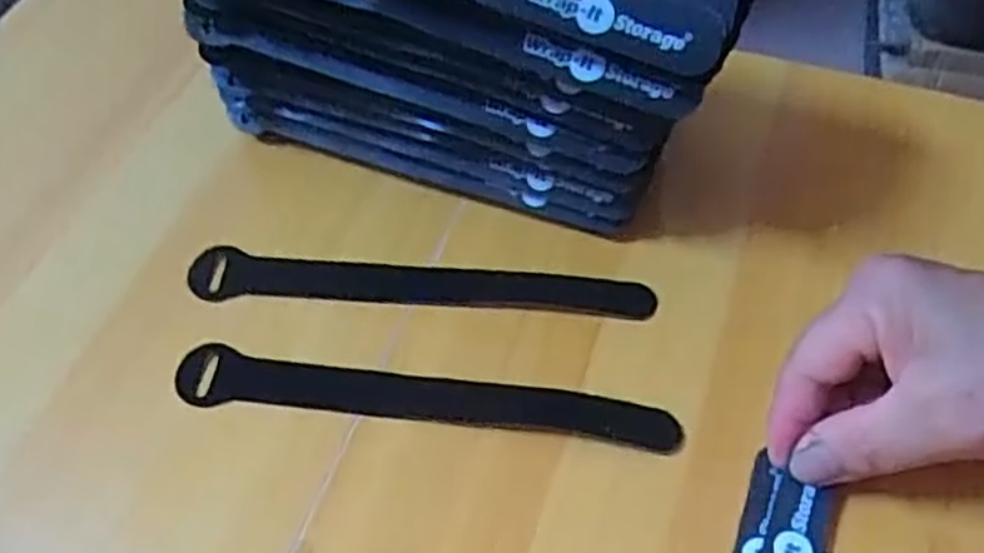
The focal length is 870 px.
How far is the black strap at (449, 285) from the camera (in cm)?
37.3
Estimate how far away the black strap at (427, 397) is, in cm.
34.1
